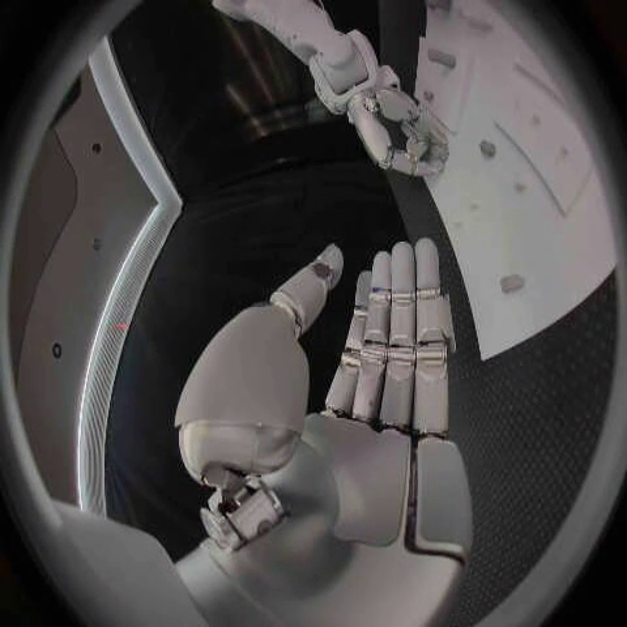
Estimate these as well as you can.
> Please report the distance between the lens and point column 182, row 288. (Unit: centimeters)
98.6 cm.
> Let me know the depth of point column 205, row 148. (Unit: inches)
42.1 in.
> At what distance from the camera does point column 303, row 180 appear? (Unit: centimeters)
121.4 cm.
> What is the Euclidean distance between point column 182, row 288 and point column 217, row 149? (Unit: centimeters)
96.2 cm.
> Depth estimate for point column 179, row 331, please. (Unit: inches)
33.7 in.
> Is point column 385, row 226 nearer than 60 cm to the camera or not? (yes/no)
No.
